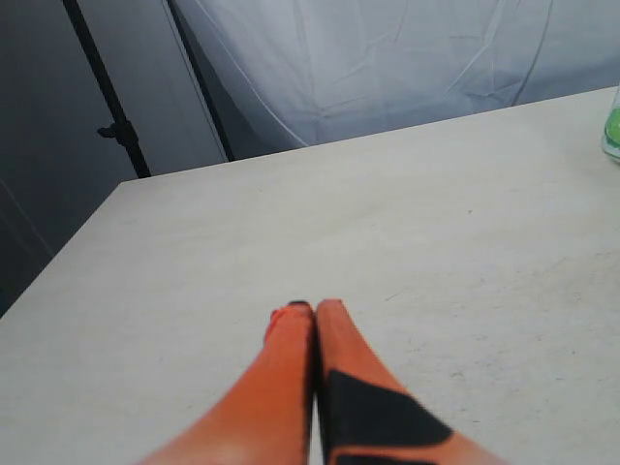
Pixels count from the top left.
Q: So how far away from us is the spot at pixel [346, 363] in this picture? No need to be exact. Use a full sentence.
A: The spot at pixel [346, 363] has a depth from the camera of 0.09 m.
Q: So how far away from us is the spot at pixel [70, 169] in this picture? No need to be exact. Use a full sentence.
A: The spot at pixel [70, 169] has a depth from the camera of 1.24 m.
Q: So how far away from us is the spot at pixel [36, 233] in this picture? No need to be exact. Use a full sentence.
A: The spot at pixel [36, 233] has a depth from the camera of 1.33 m.
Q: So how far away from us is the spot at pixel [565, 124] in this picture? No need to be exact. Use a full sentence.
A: The spot at pixel [565, 124] has a depth from the camera of 0.60 m.
